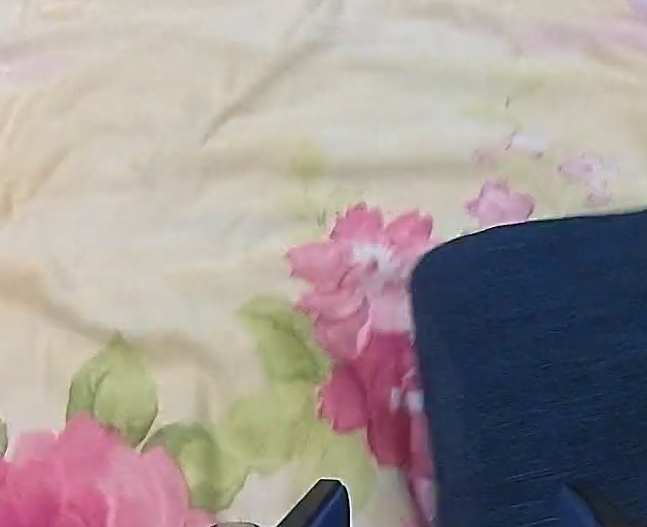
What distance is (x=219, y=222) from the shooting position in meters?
0.328

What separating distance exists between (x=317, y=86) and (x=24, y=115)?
16.2cm

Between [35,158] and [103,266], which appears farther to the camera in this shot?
[35,158]

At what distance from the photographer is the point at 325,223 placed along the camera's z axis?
1.074 ft

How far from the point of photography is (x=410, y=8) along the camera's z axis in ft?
1.444

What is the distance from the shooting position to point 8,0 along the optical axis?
46.7cm

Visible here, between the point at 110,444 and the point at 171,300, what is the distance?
66 mm

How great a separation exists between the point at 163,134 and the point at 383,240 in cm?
12.9

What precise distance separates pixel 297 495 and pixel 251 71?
0.778 feet

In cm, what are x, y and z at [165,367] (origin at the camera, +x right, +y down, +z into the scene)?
(-6.1, 3.9, 27.9)

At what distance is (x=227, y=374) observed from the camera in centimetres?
27.7

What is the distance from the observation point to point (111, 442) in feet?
0.854

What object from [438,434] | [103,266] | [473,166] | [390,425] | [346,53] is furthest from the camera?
[346,53]

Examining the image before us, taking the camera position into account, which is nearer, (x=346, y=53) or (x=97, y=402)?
(x=97, y=402)

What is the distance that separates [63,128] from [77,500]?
204 millimetres

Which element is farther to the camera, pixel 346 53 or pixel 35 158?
pixel 346 53

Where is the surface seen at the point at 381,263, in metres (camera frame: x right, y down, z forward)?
(0.025, 0.000, 0.313)

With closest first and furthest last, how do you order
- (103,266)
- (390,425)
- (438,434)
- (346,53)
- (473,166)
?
(438,434) → (390,425) → (103,266) → (473,166) → (346,53)

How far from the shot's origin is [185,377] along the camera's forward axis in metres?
0.277

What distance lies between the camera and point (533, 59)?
1.332 feet

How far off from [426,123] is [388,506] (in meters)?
0.201

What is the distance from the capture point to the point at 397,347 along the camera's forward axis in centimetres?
28.6

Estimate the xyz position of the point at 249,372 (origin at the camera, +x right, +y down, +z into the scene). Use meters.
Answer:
(-0.029, 0.041, 0.278)
